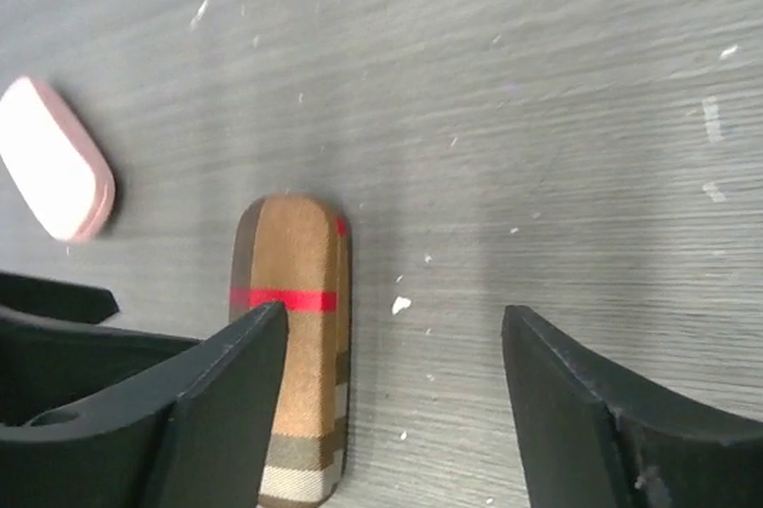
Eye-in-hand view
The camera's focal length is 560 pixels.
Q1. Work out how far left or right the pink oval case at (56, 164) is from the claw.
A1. 9.5 in to the left.

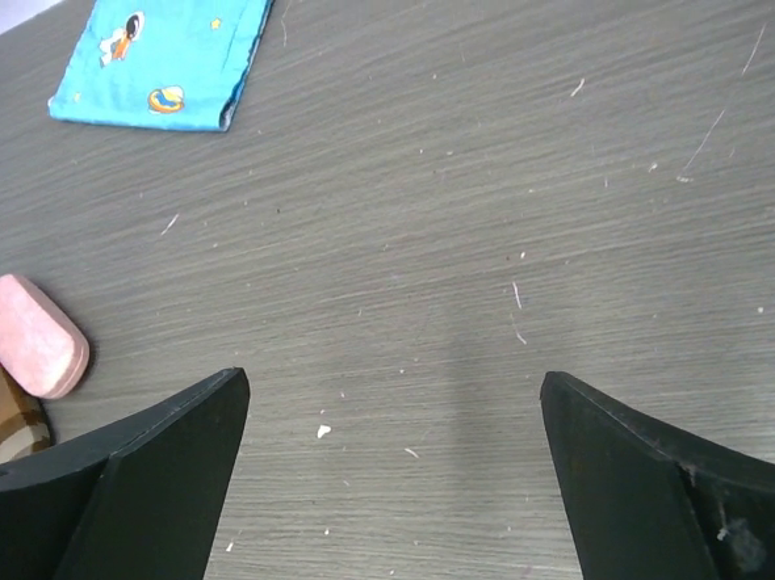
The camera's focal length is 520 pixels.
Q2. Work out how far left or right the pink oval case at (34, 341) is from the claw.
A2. 12.2 in to the left.

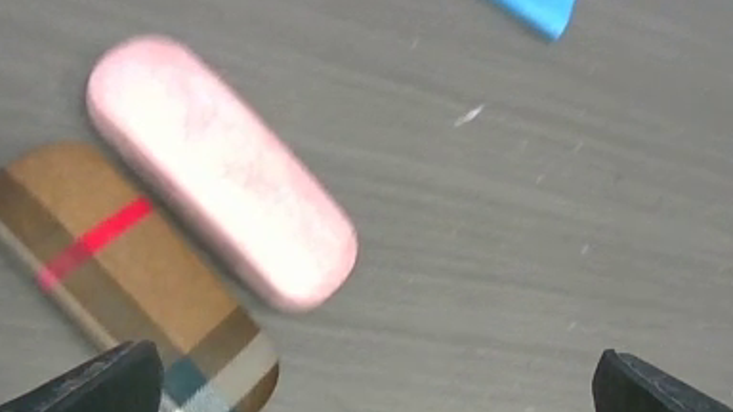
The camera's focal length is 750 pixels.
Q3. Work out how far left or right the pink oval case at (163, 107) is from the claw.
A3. 4.1 in to the left.

